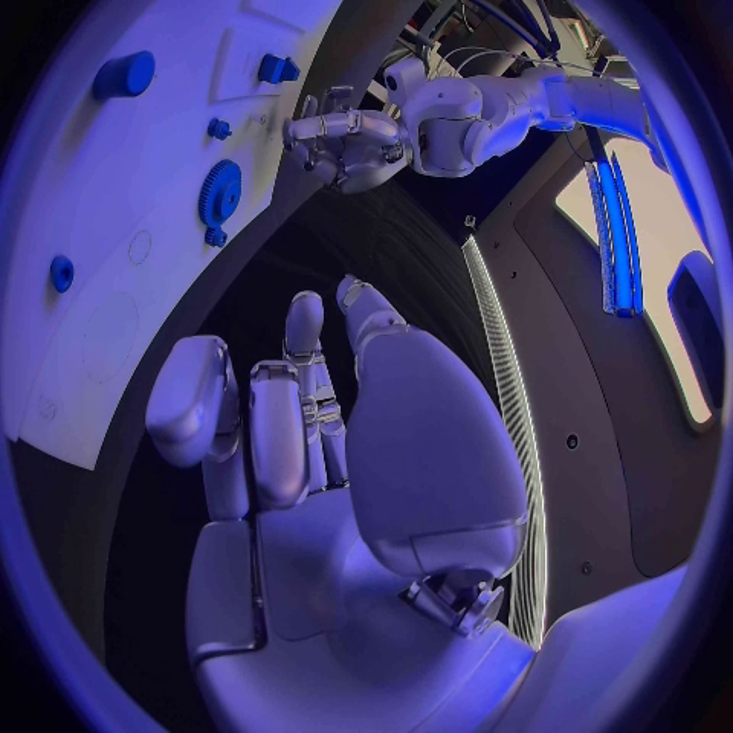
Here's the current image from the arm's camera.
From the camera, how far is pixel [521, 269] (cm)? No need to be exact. The depth is 121 centimetres.
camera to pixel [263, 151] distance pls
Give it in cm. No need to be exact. About 19 centimetres.
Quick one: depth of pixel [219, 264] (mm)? 241 millimetres or so.
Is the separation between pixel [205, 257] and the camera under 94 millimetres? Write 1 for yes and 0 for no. 0
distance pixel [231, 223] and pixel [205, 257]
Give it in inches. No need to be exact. The distance is about 2 inches.
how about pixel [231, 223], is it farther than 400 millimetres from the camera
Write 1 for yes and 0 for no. 0
